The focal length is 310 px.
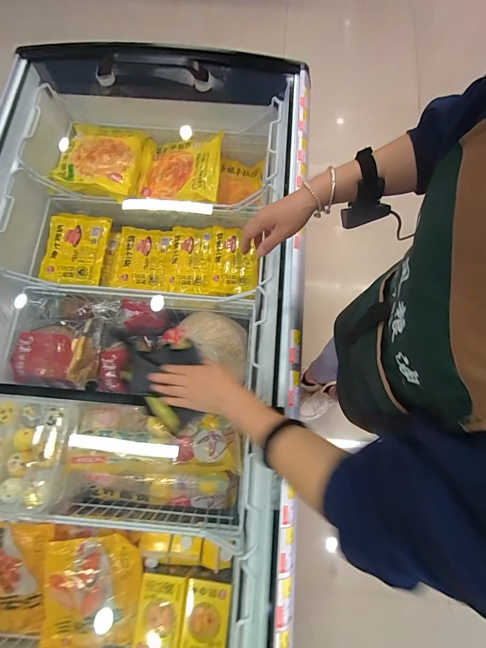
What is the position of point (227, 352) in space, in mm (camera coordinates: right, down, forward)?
(-41, 76, 828)

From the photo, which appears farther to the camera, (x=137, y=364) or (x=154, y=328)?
(x=154, y=328)

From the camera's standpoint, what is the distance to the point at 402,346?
294 mm

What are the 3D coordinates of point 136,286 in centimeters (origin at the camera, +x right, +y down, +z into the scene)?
(-31.0, -10.8, 91.6)

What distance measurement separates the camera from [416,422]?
29.6cm

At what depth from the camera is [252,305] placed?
854 mm

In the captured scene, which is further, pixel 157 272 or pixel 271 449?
pixel 157 272

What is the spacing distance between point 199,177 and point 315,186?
1.856ft

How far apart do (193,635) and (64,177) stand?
1175 mm

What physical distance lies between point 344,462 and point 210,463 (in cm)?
44.1

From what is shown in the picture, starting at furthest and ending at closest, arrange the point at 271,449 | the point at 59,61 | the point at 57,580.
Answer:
the point at 59,61 → the point at 57,580 → the point at 271,449

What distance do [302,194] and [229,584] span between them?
82.1 centimetres

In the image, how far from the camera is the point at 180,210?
986mm

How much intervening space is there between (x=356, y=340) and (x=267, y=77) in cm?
73.3

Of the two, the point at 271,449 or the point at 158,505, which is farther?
the point at 158,505

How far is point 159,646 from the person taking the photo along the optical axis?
67.3 cm

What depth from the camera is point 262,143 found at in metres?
0.995

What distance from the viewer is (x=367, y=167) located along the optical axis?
0.450 m

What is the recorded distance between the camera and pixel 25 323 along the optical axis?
0.806m

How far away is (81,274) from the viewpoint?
0.873 meters

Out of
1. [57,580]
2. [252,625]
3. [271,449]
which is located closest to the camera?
[271,449]

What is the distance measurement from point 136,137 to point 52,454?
0.900m

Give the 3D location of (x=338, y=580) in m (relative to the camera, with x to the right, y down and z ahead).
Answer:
(0.386, 1.037, 1.270)
